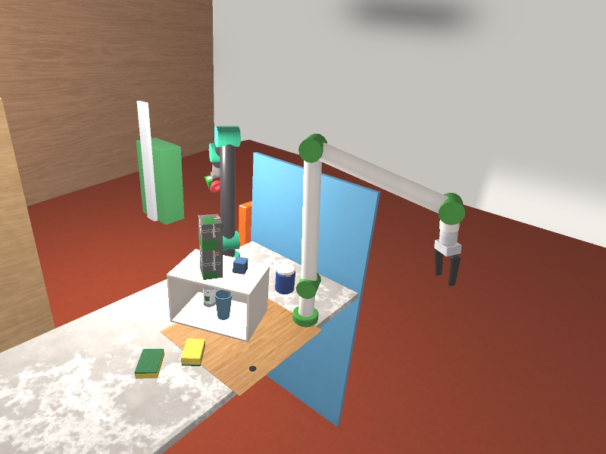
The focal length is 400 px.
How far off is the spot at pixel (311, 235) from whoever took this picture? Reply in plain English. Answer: From the lens, the spot at pixel (311, 235) is about 1.41 metres away.
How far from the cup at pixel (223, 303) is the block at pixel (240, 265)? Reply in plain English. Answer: The straight-line distance between the block at pixel (240, 265) and the cup at pixel (223, 303) is 0.17 metres.
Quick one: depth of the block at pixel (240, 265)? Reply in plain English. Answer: From the lens, the block at pixel (240, 265) is about 1.45 metres away.
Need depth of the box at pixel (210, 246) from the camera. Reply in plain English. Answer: Measured from the camera, the box at pixel (210, 246) is 1.37 metres away.
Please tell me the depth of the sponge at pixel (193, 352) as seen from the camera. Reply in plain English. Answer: The camera depth at the sponge at pixel (193, 352) is 1.34 metres.
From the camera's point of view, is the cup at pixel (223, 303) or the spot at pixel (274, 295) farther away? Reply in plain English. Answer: Of the spot at pixel (274, 295) and the cup at pixel (223, 303), the one farther from the camera is the spot at pixel (274, 295).
